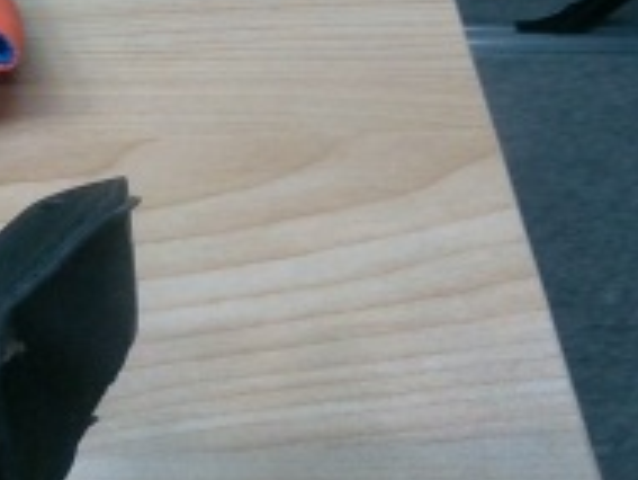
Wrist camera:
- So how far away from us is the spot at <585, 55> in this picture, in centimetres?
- The spot at <585, 55> sits about 124.7 centimetres away.
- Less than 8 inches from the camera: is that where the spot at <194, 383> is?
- yes
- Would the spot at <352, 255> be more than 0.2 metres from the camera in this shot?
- no
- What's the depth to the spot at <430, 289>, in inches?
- Depth: 6.1 inches.
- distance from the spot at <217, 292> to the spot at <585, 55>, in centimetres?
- Looks like 124.2 centimetres.
